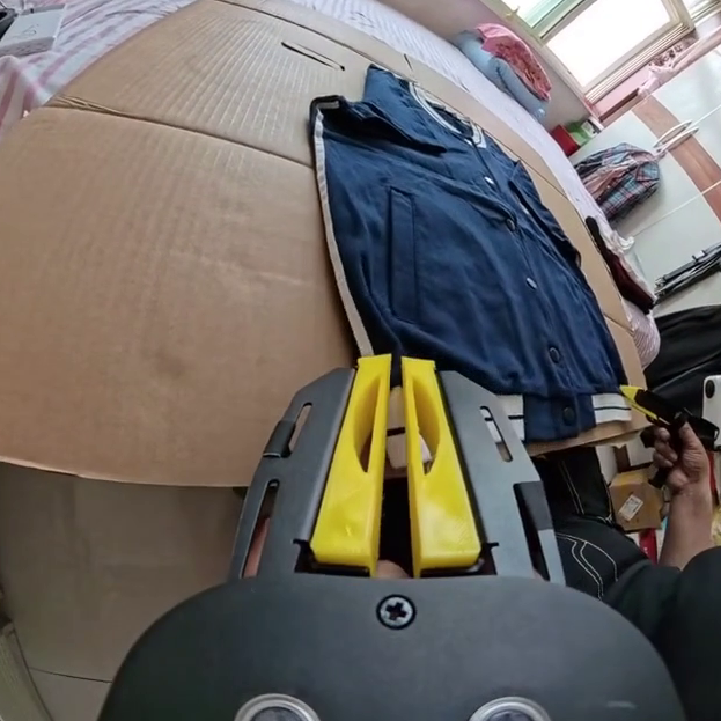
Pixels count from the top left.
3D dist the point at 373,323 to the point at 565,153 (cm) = 381.8
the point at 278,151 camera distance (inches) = 12.5
